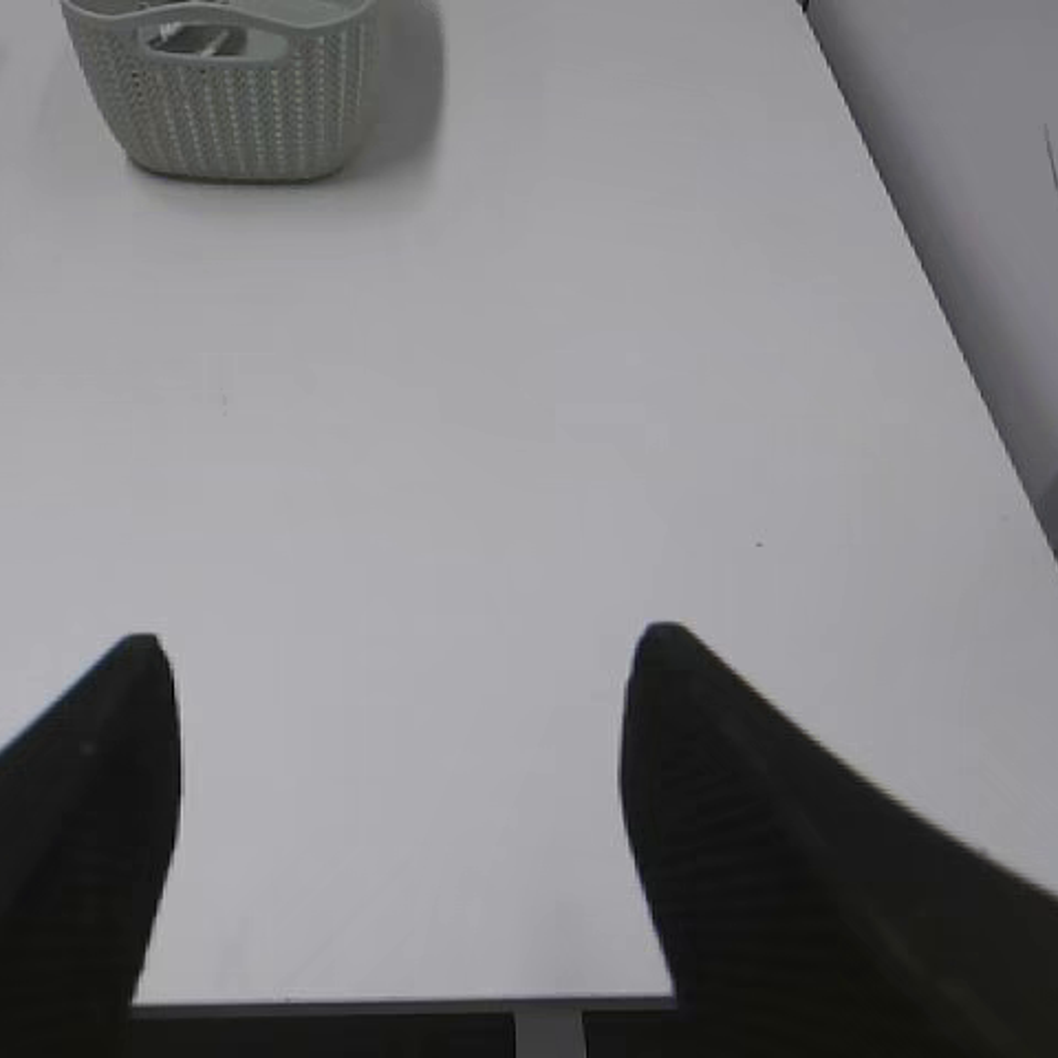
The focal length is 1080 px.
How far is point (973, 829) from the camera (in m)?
0.338
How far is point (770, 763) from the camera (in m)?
0.089
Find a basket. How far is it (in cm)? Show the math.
Location: (241, 89)
Edges: (91, 90), (373, 90)
Size in the image = 373 − 91 = 282 px
Real size ≈ 12.7 cm
Distance from the camera = focal length × real size ÷ size in the image = 1080 × 12.7 ÷ 282 = 48.6 cm
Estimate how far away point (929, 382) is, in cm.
45.2
